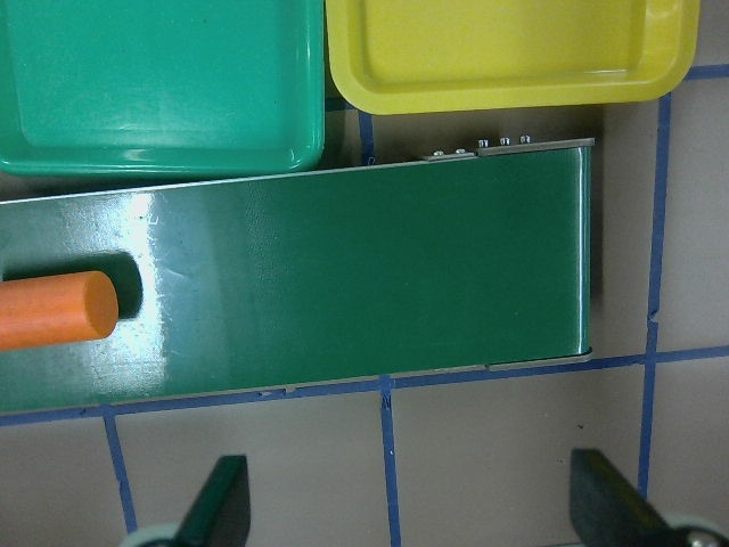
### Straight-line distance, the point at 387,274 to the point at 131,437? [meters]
approx 0.285m

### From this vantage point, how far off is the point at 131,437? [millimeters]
I'd estimate 469mm.

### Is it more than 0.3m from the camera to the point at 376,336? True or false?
True.

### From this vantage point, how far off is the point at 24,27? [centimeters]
I'd say 37.9cm.

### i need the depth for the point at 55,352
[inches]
Somewhere near 14.8in.

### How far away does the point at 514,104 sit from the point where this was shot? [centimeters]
It's roughly 38.1cm from the lens.

